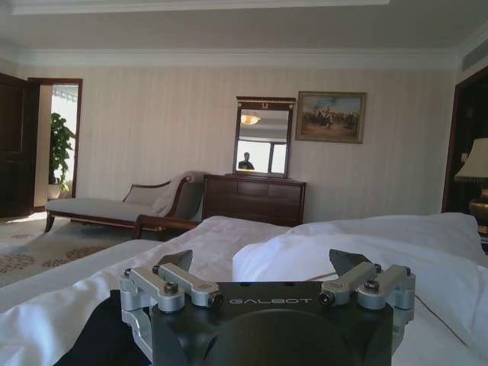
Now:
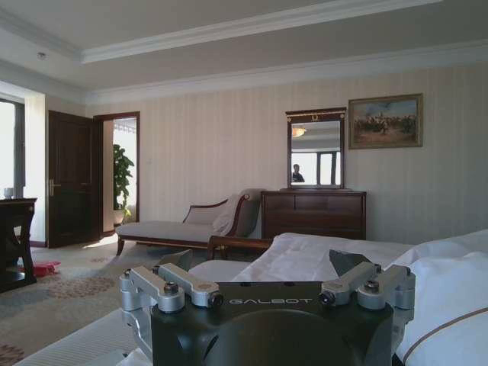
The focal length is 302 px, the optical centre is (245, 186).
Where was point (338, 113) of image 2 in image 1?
[287, 103]
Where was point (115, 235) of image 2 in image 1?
[45, 210]
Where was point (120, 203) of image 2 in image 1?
[58, 177]
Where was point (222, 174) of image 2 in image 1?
[167, 155]
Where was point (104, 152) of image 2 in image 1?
[39, 119]
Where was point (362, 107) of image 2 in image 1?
[311, 99]
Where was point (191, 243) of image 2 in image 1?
[128, 223]
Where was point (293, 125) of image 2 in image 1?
[243, 111]
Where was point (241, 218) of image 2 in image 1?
[181, 200]
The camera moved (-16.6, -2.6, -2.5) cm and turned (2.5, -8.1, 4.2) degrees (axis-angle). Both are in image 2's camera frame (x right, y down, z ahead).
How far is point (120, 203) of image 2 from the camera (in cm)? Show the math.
In image 1: (58, 177)
Lens distortion: small
With the camera's turn undone = (58, 177) rotated by (-2.5, 8.1, -4.2) degrees = (113, 202)
Parallax in x = 113 - 120 = -7 px, too small to triangulate
Estimated depth: about 529.1 cm
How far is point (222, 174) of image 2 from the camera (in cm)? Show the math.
In image 1: (167, 155)
Lens distortion: small
With the camera's turn undone = (167, 155) rotated by (-2.5, 8.1, -4.2) degrees = (210, 173)
Parallax in x = 210 - 222 = -12 px
Pixels from centre = 210 - 245 = -35 px
Depth = (focal length * move right - pixels from centre * move ahead) / parallax = (302 * (-16.6) - (-35) * (-2.5)) / (-12) = (-5013.2 - 87.5) / (-12) = -5100.7 / (-12) = 425.1 cm
